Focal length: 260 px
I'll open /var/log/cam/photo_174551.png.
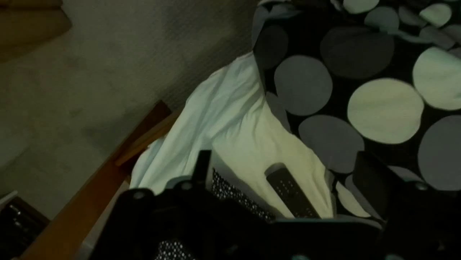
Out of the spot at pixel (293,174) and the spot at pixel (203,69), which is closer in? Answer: the spot at pixel (293,174)
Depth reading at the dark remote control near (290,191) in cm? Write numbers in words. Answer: fifty-four centimetres
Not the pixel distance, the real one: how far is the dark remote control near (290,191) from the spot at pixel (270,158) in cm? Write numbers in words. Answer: eight centimetres
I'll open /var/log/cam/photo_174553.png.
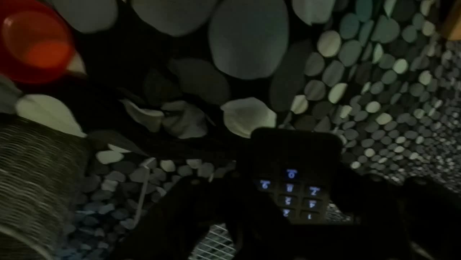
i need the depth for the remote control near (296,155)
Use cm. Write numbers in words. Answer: fifteen centimetres
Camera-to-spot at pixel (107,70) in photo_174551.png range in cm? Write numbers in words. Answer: one hundred thirty centimetres
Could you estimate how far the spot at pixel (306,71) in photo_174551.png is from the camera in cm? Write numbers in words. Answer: forty-three centimetres
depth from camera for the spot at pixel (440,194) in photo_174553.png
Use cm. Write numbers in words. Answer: eleven centimetres
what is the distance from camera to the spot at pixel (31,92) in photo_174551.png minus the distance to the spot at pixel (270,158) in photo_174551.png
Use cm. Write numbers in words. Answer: eighty-seven centimetres
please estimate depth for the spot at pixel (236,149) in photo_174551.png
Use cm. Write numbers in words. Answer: fifty-four centimetres
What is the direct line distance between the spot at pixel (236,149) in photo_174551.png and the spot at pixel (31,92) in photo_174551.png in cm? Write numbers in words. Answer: one hundred thirty-nine centimetres
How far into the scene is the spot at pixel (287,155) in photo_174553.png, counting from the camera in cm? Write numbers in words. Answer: fifteen centimetres
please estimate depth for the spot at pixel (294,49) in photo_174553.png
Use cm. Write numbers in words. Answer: thirty-nine centimetres
